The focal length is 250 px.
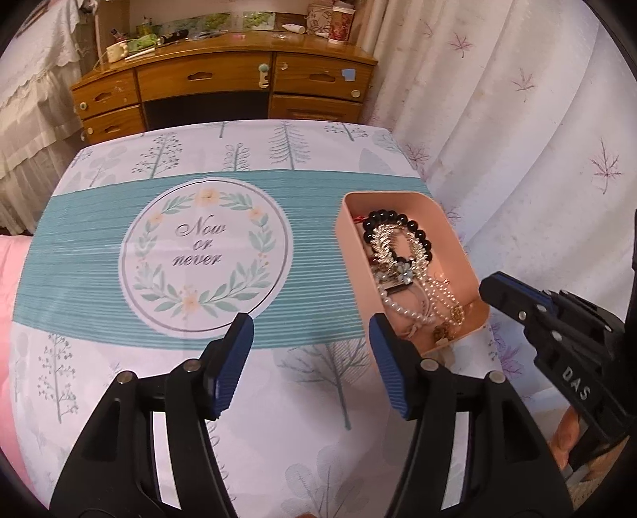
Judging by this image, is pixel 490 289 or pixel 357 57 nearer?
pixel 490 289

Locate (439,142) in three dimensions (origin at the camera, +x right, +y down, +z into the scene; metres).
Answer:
(0.307, -0.262, 0.490)

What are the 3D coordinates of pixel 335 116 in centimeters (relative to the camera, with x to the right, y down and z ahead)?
(9.0, -50.9, 83.1)

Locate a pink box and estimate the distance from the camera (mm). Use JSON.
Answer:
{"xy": [451, 236], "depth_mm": 254}

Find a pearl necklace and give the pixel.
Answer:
(406, 312)

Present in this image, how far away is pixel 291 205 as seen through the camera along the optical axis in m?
0.294

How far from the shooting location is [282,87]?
2.318ft

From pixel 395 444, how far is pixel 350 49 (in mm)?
1091

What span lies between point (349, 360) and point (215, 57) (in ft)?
2.894

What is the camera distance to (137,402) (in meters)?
0.052

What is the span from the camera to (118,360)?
0.163 metres

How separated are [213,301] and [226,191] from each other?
0.474 ft

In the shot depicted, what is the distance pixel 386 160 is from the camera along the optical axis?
15.08 inches

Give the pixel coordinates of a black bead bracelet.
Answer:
(398, 219)

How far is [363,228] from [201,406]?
0.257 meters

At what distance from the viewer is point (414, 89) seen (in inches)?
18.87

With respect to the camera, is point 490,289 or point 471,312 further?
point 471,312

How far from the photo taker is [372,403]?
186 millimetres

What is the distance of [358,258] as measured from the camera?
22.1cm

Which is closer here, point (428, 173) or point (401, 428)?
point (401, 428)

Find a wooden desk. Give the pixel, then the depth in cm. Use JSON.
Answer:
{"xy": [222, 79], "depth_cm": 63.9}
